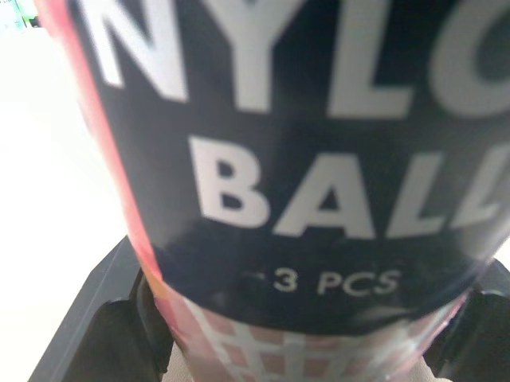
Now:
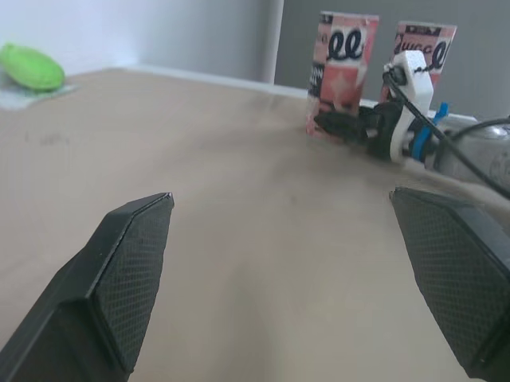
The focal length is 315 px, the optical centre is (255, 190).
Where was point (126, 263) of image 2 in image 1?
on the gripper
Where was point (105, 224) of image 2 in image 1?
on the gripper
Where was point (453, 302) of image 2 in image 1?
on the gripper
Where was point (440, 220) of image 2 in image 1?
on the gripper
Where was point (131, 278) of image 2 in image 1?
on the gripper
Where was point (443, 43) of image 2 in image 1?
out of view
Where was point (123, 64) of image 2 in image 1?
out of view
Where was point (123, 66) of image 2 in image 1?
out of view
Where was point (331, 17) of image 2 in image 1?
out of view
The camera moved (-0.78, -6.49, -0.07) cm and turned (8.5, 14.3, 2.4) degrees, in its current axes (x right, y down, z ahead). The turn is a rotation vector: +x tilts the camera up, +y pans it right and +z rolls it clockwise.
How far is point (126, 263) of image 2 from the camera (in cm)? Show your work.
In image 1: it moves with the camera, so can't triangulate
Estimated depth ≈ 6.7 cm
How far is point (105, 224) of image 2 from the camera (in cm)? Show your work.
In image 1: it moves with the camera, so can't triangulate
Estimated depth ≈ 7.0 cm
